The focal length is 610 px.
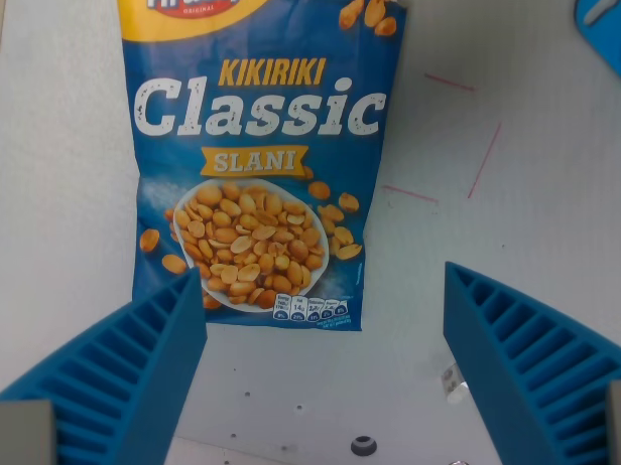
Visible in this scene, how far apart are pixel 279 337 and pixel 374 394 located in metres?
0.083

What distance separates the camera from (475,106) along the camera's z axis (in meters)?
0.342

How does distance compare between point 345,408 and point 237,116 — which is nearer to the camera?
point 237,116

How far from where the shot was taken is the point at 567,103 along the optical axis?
0.341 metres

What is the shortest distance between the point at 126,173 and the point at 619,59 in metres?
0.280

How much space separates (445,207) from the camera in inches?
14.57

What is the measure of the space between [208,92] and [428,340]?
8.73 inches

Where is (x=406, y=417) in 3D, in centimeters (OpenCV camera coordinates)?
(7.0, 13.5, 44.5)

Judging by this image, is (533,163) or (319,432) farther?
(319,432)

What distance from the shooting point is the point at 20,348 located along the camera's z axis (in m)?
0.420

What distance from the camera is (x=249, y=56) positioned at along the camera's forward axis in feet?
0.992

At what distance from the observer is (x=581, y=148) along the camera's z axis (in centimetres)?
35.3

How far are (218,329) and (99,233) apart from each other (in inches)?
3.91

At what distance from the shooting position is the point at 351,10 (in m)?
0.295

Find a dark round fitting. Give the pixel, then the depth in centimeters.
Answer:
(365, 446), 45.7 centimeters

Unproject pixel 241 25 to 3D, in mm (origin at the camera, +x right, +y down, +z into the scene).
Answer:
(-33, -100, 297)

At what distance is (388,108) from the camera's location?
0.343 metres
